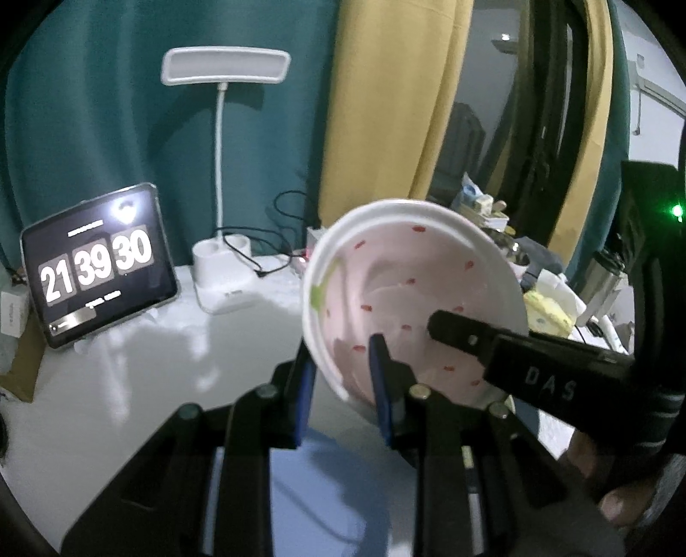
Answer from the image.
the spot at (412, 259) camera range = 16.5 cm
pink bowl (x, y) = (412, 300)
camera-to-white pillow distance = not visible
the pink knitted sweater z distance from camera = not in frame
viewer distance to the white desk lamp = 36.6 cm
